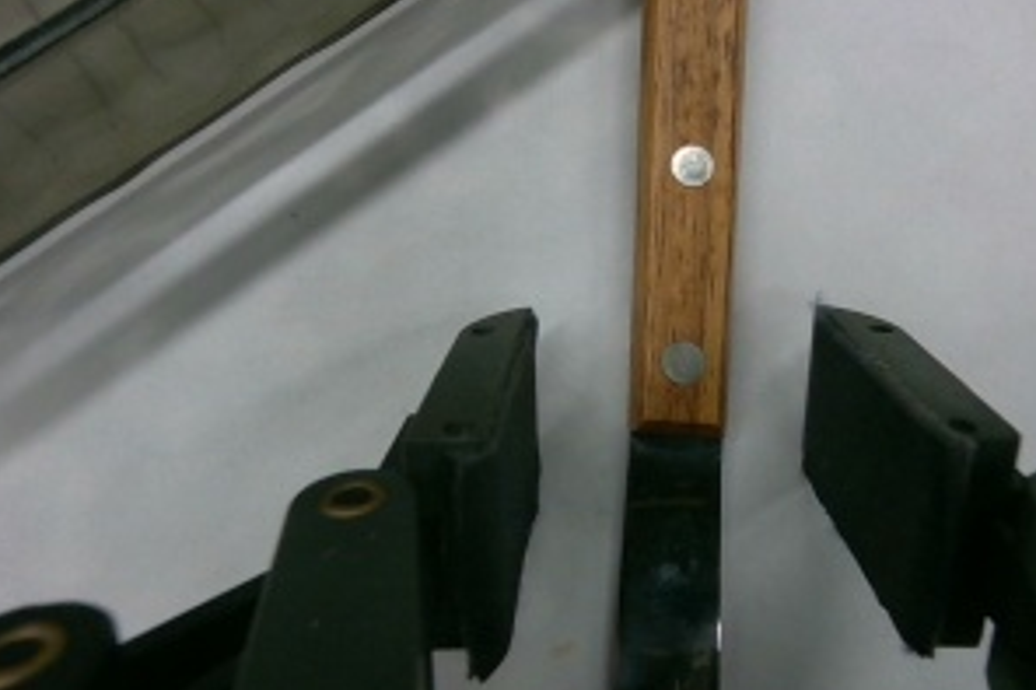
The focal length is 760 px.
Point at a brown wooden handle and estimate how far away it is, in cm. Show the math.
Pixel: (691, 236)
Endpoints: (642, 160), (736, 165)
Span in the image = √((736 - 642)² + (165 - 160)²) = 94 px
True span ≈ 1.3 cm
Distance from the camera = focal length · true span / span in the image = 760 · 1.3 / 94 = 10.5 cm
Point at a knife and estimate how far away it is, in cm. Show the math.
Pixel: (666, 684)
Endpoints: (633, 313), (724, 316)
Span in the image = √((724 - 633)² + (316 - 313)²) = 91 px
True span ≈ 1.2 cm
Distance from the camera = focal length · true span / span in the image = 760 · 1.2 / 91 = 10.0 cm
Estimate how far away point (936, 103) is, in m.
0.121
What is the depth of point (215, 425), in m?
0.109
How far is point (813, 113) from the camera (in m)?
0.120
